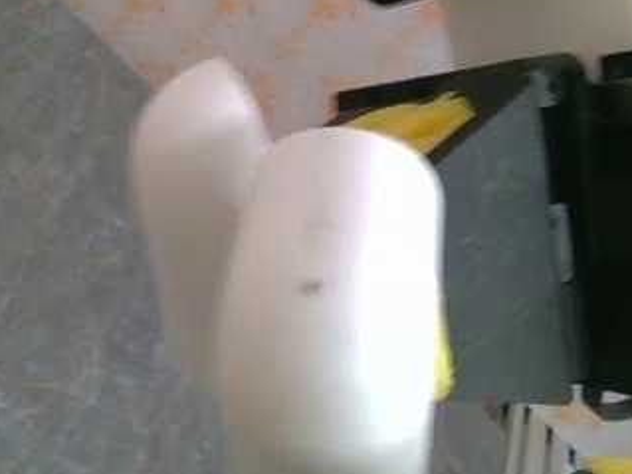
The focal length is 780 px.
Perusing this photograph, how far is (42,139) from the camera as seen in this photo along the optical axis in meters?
0.547

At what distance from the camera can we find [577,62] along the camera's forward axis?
0.157 m

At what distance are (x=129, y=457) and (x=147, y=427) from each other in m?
0.025

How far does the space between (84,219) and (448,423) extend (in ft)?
1.149

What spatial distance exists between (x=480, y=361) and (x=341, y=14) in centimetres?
58.4

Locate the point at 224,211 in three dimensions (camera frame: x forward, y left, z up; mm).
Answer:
(88, 10, 3)

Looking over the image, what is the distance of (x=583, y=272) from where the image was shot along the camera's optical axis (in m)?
0.159

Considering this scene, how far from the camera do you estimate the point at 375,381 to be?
0.071m

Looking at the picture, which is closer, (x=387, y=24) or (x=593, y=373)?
(x=593, y=373)

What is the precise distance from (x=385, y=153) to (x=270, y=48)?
65.0 centimetres

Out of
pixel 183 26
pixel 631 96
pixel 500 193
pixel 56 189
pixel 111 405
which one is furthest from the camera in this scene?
pixel 183 26

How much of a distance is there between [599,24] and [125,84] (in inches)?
21.69

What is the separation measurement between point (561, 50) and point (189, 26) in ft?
1.952

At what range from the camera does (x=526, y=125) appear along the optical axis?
0.138 metres

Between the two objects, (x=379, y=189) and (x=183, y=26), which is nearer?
(x=379, y=189)

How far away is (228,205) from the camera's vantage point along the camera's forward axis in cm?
8.8

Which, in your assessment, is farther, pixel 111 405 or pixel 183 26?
pixel 183 26

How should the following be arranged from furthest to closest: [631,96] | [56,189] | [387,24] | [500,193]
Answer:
[387,24] > [56,189] > [631,96] > [500,193]

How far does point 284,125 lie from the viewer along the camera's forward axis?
734mm

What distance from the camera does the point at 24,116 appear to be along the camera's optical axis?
0.549m

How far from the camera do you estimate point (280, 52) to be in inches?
27.78

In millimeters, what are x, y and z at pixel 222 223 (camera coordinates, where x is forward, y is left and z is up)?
(88, 11, 2)

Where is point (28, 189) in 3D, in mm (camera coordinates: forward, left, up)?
(508, 194, 32)
